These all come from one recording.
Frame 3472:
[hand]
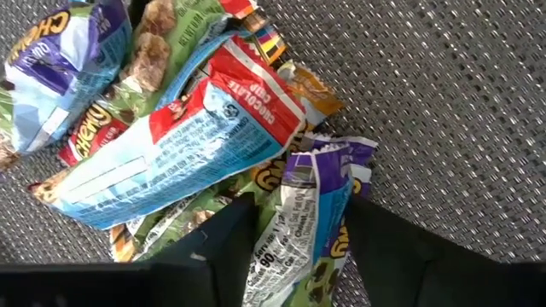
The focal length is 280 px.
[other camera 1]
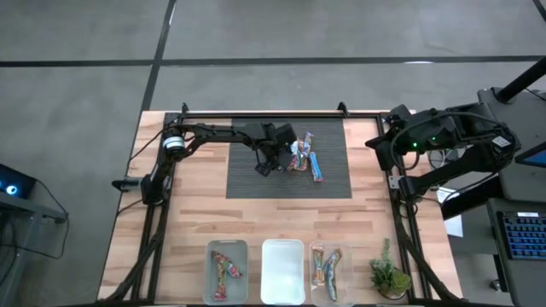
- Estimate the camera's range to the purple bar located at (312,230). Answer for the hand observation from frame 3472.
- 8.5 cm
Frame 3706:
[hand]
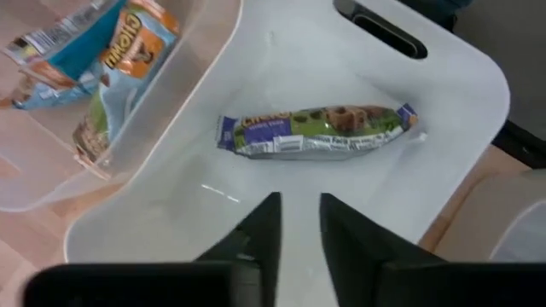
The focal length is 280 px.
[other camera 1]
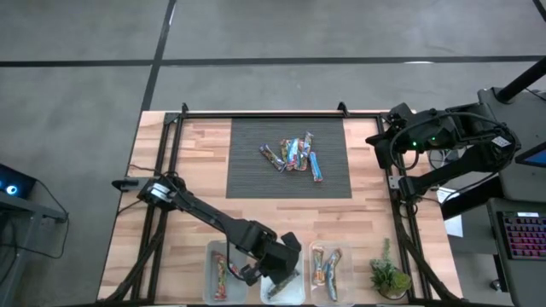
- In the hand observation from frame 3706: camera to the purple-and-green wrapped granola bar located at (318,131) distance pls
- 18.1 cm
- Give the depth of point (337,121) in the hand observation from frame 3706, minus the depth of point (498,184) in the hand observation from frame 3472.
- 7.2 cm
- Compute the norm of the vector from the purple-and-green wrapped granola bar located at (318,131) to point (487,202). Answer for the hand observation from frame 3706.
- 11.4 cm
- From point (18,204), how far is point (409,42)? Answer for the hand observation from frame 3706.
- 30.7 cm
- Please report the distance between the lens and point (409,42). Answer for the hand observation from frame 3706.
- 14.5 cm
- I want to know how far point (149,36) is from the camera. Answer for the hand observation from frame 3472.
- 11.0 cm
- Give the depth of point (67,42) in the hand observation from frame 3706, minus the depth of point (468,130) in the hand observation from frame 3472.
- 5.9 cm
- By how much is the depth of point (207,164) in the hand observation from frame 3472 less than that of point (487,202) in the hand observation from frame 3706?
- 7.8 cm
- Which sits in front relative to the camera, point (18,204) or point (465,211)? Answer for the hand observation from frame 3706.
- point (465,211)
